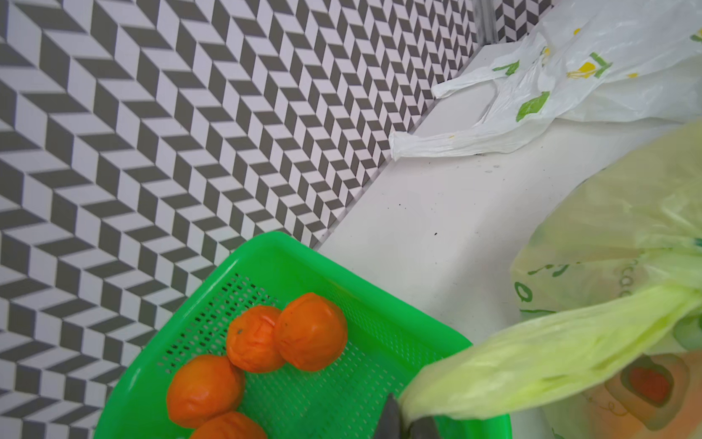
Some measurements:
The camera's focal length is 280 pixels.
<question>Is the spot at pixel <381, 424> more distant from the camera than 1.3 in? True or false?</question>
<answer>true</answer>
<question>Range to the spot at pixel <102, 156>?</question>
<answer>13.3 in or so.</answer>
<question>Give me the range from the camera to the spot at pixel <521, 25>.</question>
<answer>Estimated at 23.0 in.</answer>
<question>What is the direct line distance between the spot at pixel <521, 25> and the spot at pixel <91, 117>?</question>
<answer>Around 28.7 in.</answer>
